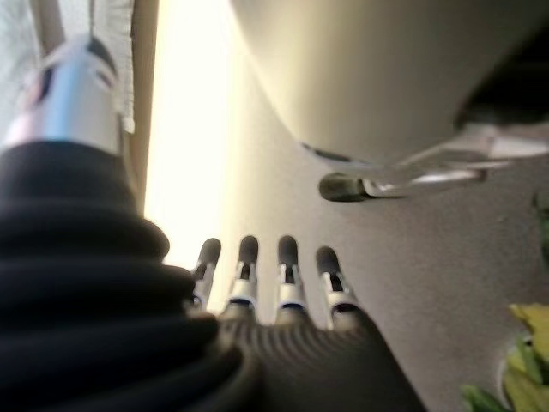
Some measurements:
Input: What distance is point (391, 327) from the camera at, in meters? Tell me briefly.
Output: Depth: 0.611 m.
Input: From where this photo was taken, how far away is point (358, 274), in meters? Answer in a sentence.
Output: It's roughly 0.624 m from the lens.
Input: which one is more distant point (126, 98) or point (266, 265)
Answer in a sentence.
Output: That's point (266, 265).
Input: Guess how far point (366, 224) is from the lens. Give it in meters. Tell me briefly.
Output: Roughly 0.628 m.
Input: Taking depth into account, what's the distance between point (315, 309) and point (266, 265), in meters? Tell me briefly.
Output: Estimated: 0.148 m.
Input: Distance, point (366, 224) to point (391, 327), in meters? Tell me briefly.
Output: Roughly 0.232 m.
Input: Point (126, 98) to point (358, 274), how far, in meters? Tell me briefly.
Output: Close to 0.634 m.
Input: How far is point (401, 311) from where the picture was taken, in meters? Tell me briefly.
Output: Roughly 0.607 m.
